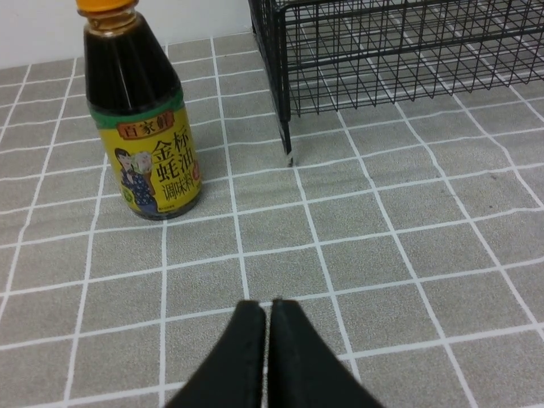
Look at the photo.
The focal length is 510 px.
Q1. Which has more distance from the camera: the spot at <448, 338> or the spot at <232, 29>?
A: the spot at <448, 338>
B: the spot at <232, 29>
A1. B

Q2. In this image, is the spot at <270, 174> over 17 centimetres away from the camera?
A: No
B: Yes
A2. B

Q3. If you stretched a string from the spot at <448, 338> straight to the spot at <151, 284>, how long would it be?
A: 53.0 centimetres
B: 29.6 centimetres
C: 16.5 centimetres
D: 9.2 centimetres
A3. C

